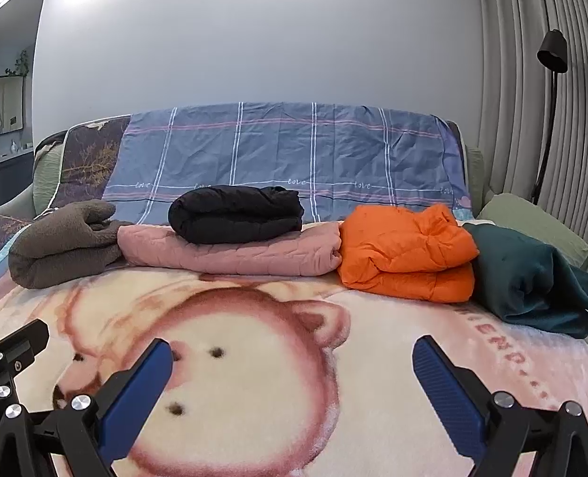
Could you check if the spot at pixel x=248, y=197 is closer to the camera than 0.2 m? Nope
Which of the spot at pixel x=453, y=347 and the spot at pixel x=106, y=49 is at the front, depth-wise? spot at pixel x=453, y=347
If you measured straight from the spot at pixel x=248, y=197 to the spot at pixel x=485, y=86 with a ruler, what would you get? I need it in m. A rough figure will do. 1.52
